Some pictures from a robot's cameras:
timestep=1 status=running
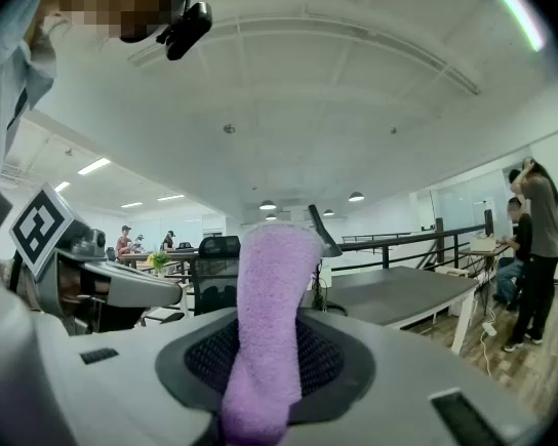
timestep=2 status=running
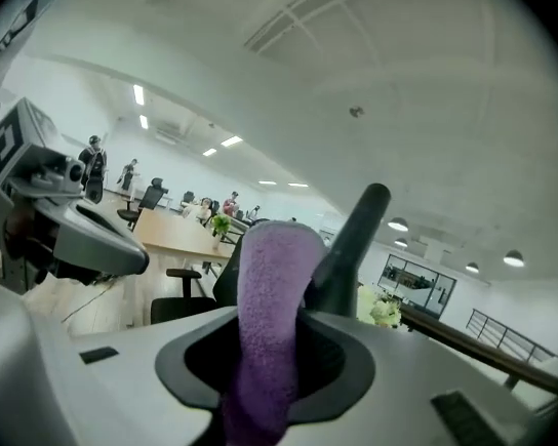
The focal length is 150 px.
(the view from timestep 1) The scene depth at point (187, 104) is 6.3 ft.
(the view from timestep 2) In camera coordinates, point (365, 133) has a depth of 7.7 ft.
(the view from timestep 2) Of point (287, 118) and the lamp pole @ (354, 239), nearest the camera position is the lamp pole @ (354, 239).
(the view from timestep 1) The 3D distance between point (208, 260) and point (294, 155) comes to 11.3 ft.
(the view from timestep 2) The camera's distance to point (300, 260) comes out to 0.3 ft.
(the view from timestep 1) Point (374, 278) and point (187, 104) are 11.1 ft apart.
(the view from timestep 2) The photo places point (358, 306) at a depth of 1.2 ft.
